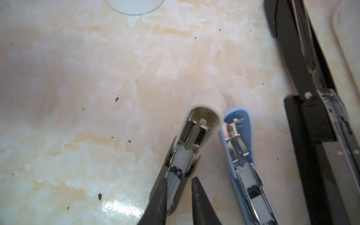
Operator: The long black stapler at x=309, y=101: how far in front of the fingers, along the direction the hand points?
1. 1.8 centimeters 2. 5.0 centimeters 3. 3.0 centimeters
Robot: 2
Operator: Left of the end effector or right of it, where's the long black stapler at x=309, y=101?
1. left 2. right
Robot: 2
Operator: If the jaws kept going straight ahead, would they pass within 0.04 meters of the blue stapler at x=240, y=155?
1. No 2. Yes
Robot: 1
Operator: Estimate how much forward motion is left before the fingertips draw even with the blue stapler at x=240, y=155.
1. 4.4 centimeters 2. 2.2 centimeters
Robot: 2
